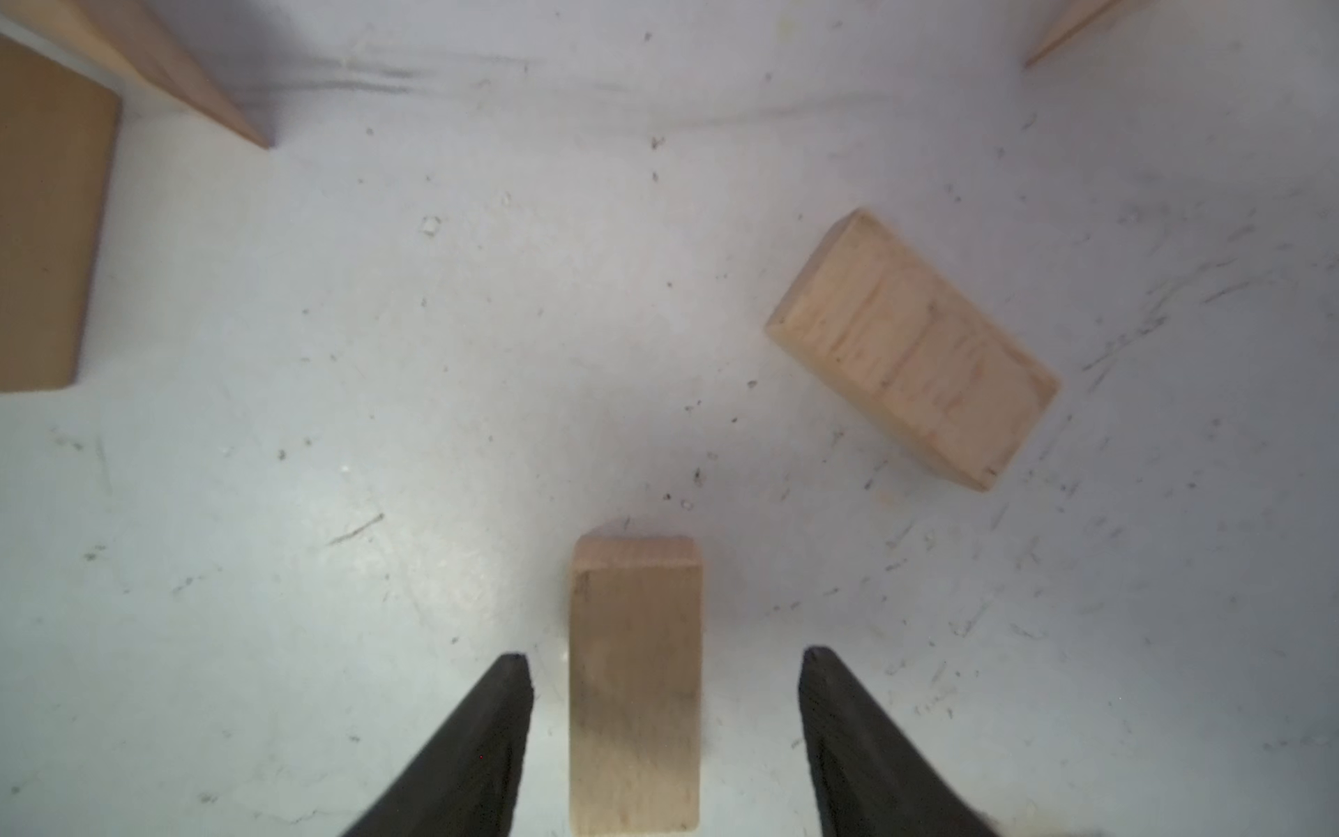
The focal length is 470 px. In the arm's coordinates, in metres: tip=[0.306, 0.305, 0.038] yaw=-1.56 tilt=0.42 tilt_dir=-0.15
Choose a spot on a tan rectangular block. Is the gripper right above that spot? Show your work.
Tan rectangular block: pixel (635, 595)
Spot straight below the gripper: (664, 670)
Error right in the image ≈ -0.006 m
Error up in the image ≈ 0.016 m
Image right, in the arm's axes = (cos(yaw), sin(yaw)) = (cos(-1.56), sin(-1.56)) = (0.011, -1.000)
Image up, in the arm's axes = (-sin(yaw), cos(yaw)) = (1.000, 0.011)
Move = error right × image right + error up × image up = -0.006 × (0.011, -1.000) + 0.016 × (1.000, 0.011) = (0.016, 0.006) m
Target = tip + move = (0.306, 0.305) + (0.016, 0.006) = (0.322, 0.311) m
Distance to move = √(0.016² + 0.006²) = 0.017 m
Lined up (within 0.02 m)? 0.017 < 0.02, so yes
